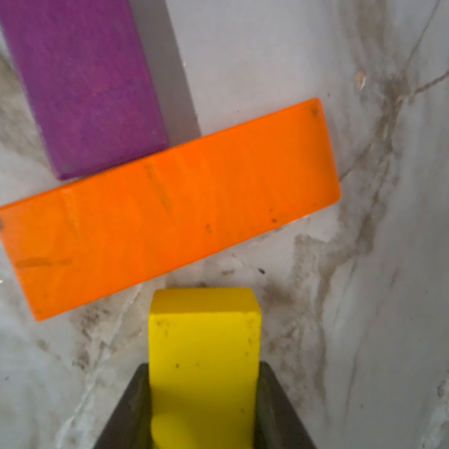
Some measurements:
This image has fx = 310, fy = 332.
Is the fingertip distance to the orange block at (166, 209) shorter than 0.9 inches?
No
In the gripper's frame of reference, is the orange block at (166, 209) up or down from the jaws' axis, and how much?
2.0 inches up
